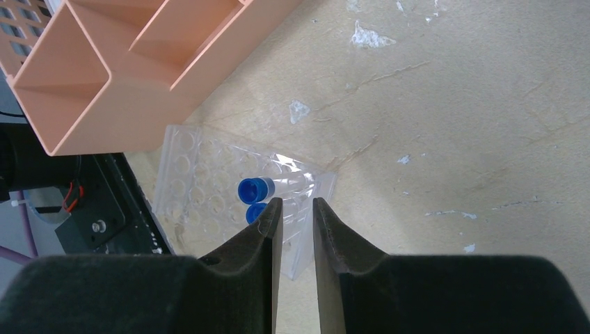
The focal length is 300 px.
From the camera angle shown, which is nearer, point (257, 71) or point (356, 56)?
point (356, 56)

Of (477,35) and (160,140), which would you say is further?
(160,140)

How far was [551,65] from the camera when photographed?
171mm

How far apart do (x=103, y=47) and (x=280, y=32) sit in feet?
0.390

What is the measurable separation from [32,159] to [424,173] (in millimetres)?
331

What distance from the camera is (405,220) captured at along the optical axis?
0.209 metres

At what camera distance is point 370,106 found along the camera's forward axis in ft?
0.689

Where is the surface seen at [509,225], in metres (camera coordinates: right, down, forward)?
(0.130, 0.033, 0.186)

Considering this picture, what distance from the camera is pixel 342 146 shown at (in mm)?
220

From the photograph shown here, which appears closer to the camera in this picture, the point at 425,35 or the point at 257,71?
the point at 425,35

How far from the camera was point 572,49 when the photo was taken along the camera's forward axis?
0.547 feet

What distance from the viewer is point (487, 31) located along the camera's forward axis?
0.180 m

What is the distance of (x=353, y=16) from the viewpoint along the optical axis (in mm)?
208

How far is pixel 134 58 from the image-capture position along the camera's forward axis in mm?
204

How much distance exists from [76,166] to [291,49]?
251 millimetres

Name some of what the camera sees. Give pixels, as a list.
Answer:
- clear rack (202,174)

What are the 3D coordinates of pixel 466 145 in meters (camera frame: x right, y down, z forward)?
(0.105, -0.017, 0.191)

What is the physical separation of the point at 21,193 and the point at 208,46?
32.7 cm
